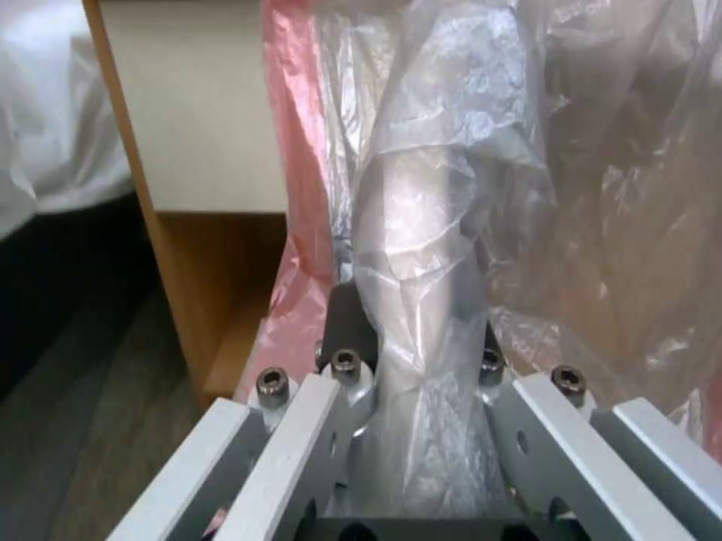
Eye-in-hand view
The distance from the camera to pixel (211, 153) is 34.7 cm.
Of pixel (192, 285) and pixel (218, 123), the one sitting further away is pixel (192, 285).
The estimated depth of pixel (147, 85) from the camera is 32.1 cm.
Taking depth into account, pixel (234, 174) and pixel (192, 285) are 16.1 cm apart.
